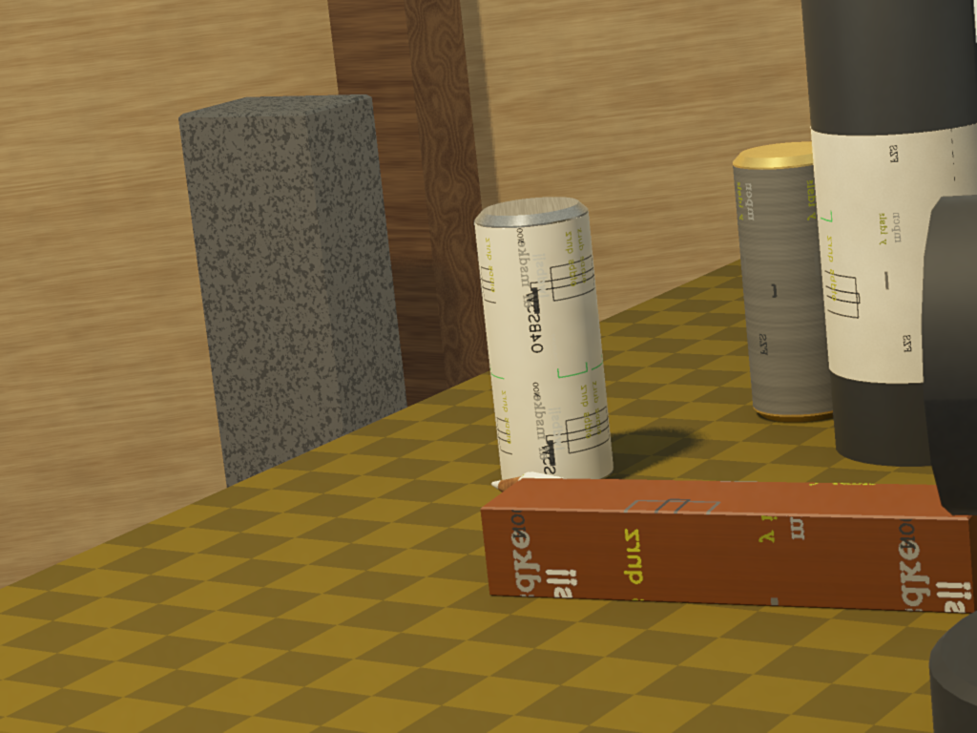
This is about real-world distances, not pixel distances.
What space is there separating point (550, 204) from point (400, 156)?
2.27 m

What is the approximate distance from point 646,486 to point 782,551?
0.08m

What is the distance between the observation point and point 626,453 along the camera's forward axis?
1303 mm

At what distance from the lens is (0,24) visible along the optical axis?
11.961 feet

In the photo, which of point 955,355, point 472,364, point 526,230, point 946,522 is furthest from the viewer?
point 472,364

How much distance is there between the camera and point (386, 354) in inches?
118.33

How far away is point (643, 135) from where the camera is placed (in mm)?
3784

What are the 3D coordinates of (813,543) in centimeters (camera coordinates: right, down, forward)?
(12.7, 6.9, 104.1)

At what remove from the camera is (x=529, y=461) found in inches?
48.74

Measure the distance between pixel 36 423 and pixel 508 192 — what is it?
74.5 cm

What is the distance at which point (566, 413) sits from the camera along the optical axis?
1.23 m

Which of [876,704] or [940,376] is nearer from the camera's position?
[940,376]

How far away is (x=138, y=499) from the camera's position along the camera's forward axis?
3810 mm

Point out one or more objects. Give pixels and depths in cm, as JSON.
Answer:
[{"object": "can", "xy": [544, 338], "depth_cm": 122.1}]

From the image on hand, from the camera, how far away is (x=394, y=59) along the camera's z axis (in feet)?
11.34

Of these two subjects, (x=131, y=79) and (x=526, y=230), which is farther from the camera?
(x=131, y=79)

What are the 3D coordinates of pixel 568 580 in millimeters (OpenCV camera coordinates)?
(33, 88, 1089)

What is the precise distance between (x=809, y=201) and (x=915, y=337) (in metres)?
0.12
